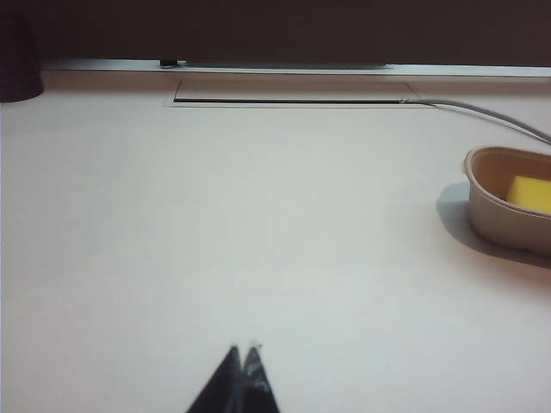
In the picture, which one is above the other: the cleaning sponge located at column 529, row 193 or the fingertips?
the cleaning sponge located at column 529, row 193
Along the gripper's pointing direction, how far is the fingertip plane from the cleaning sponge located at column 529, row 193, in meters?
0.232m
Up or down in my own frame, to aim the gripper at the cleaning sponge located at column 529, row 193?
down
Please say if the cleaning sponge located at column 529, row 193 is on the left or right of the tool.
right
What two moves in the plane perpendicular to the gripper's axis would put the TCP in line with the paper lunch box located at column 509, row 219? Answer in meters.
0.180m right / 0.074m down
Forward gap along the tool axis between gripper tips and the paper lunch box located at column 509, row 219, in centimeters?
19.5cm
